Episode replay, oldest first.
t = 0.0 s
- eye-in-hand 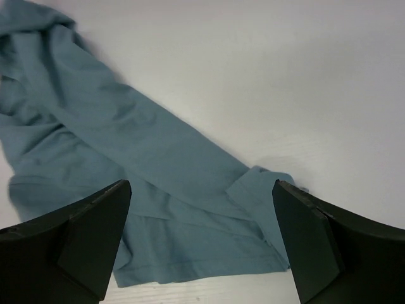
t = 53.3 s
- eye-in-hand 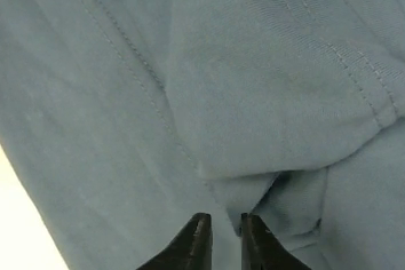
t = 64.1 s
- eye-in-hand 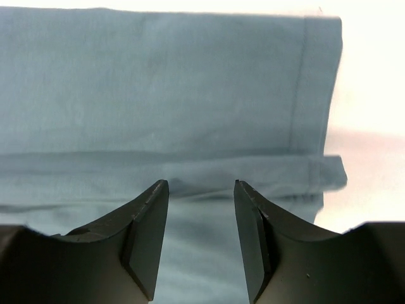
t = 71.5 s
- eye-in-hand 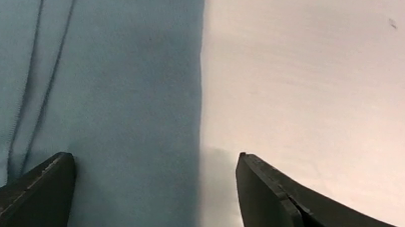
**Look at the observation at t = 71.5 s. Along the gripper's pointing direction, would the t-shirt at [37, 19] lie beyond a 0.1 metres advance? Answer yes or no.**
No

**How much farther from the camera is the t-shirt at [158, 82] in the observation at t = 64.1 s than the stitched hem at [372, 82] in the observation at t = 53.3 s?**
0.028 metres

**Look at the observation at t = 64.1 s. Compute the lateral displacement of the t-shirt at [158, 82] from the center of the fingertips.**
0.029 metres left

